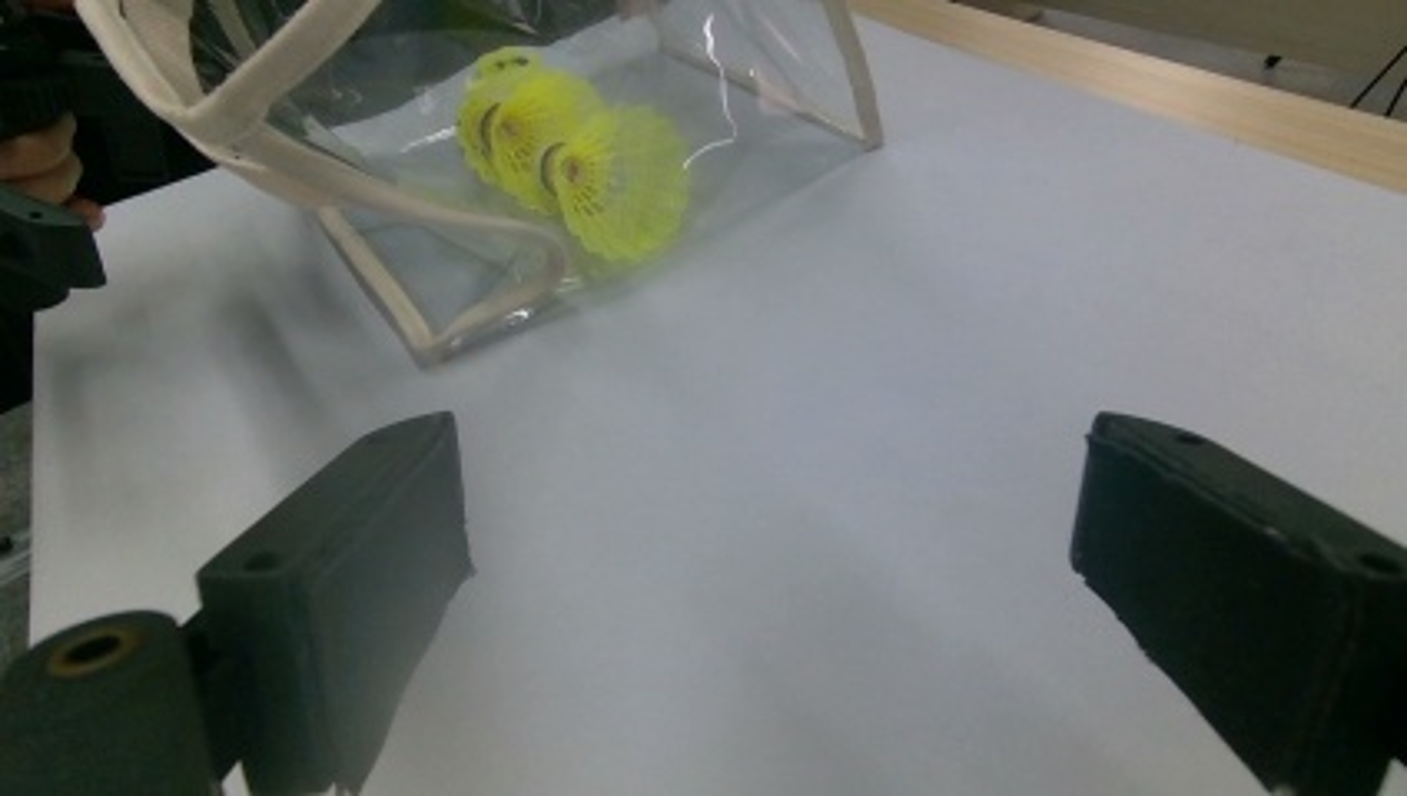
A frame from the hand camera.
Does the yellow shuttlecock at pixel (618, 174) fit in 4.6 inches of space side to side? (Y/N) Y
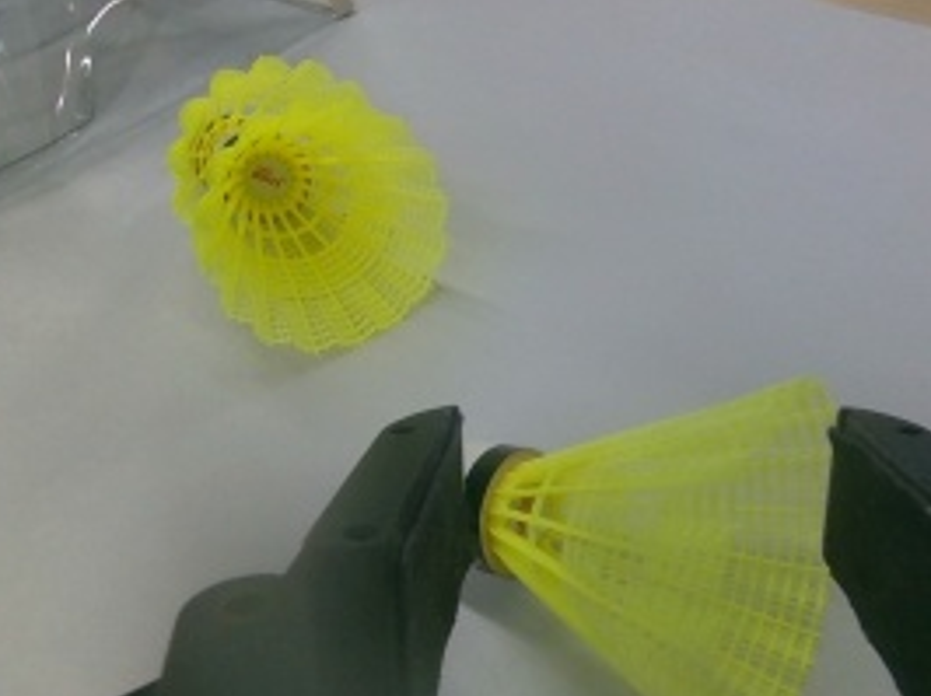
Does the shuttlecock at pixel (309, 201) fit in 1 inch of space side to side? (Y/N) N
